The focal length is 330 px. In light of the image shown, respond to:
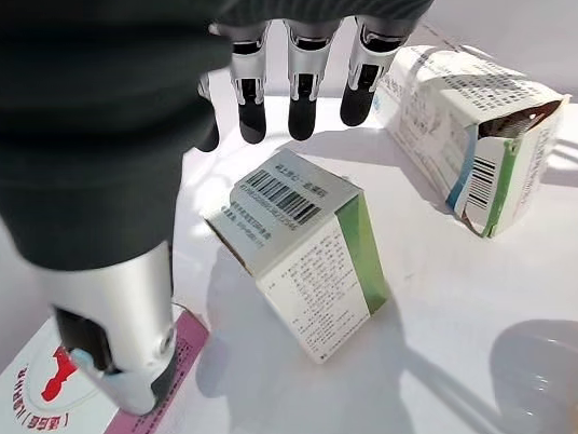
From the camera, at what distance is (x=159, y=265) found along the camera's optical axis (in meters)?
0.064

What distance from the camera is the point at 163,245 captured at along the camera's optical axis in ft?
0.209

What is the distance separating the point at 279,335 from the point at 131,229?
9.2 cm

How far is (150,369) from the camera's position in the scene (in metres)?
0.074

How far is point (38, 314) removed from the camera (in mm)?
169

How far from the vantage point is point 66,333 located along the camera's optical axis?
0.064 m

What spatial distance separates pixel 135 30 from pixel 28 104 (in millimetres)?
17

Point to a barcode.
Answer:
(284, 197)

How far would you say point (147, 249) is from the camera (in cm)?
6.0

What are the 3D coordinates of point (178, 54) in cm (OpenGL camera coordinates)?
(-1.6, 2.3, -4.8)

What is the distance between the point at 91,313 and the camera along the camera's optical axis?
0.200 feet

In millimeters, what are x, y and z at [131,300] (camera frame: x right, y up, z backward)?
(-29, -16, -62)

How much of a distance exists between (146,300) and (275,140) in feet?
0.547

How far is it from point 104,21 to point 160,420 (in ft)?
0.439

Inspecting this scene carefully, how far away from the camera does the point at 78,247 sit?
0.175 ft
